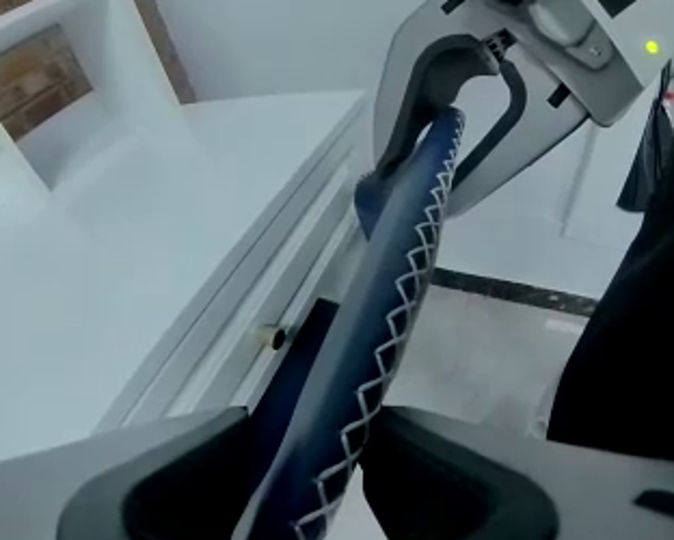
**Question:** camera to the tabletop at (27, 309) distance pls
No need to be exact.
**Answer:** Roughly 23 centimetres from the viewpoint.

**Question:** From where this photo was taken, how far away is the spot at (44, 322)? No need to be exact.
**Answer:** The camera is 21 centimetres from the spot at (44, 322).

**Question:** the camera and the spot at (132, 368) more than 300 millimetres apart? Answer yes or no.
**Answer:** no

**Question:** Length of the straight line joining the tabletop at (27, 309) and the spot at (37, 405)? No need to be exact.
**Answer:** About 12 centimetres.

